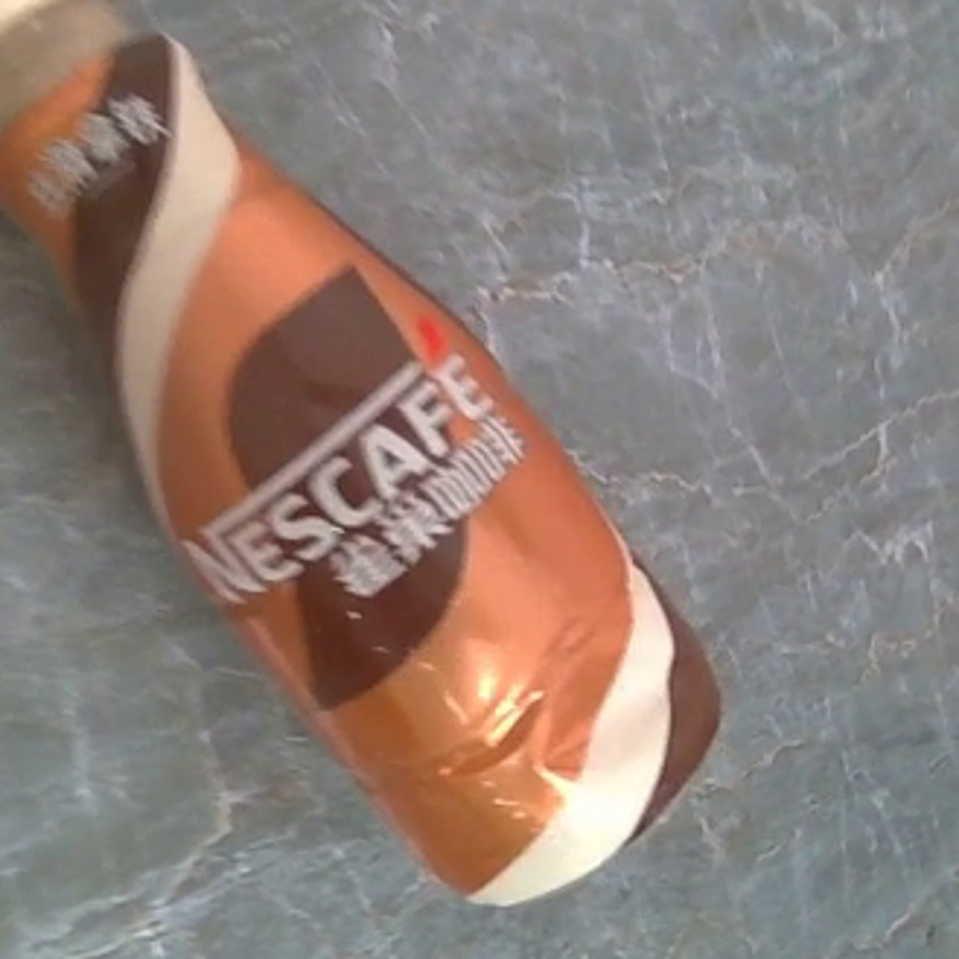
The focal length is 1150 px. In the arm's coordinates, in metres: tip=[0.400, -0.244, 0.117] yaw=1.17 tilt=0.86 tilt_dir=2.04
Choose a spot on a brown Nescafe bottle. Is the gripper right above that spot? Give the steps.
Brown Nescafe bottle: pixel (354, 476)
Going straight down, the gripper lands at: (11, 744)
Error right in the image ≈ 0.027 m
Error up in the image ≈ 0.036 m
Image right, in the arm's axes = (cos(yaw), sin(yaw)) = (cos(1.17), sin(1.17)) = (0.390, 0.921)
Image up, in the arm's axes = (-sin(yaw), cos(yaw)) = (-0.921, 0.390)
Move = error right * image right + error up * image up = 0.027 * (0.390, 0.921) + 0.036 * (-0.921, 0.390) = (-0.023, 0.039) m
Target = tip + move = (0.400, -0.244) + (-0.023, 0.039) = (0.377, -0.205) m
Length of the move = sqrt((-0.023)^2 + 0.039^2) = 0.045 m
Lined up (within 0.02 m)? 0.045 >= 0.02, so no
